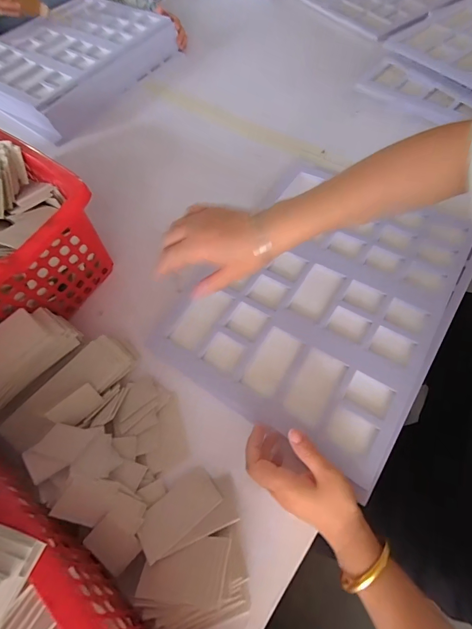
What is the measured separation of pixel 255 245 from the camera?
34.9 cm

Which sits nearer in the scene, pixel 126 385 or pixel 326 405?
pixel 326 405

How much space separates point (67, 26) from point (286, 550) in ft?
4.021

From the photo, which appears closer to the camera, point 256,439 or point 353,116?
point 256,439

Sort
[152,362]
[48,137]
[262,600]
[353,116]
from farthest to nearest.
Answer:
[48,137] → [353,116] → [152,362] → [262,600]

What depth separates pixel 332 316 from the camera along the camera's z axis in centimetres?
49.3

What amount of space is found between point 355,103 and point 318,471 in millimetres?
726

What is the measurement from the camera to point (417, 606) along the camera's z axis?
0.324m

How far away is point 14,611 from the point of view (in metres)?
0.320

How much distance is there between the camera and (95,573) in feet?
1.380

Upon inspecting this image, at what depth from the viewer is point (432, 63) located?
23.03 inches

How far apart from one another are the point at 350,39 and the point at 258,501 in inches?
43.25

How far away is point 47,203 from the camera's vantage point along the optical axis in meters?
0.563

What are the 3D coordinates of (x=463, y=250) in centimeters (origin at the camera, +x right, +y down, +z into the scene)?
(35.4, -10.0, 48.3)

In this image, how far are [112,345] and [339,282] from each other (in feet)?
1.106

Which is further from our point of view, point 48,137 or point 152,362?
point 48,137

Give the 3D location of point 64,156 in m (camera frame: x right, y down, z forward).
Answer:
(-0.358, -0.352, 0.804)

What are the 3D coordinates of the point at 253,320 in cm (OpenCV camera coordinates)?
(3.3, 0.3, 51.9)

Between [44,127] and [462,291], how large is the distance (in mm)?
939

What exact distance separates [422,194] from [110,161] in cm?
69.1

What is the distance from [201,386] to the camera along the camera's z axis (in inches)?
19.77

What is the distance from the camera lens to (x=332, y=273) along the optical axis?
52.2cm

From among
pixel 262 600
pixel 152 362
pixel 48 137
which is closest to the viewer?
pixel 262 600
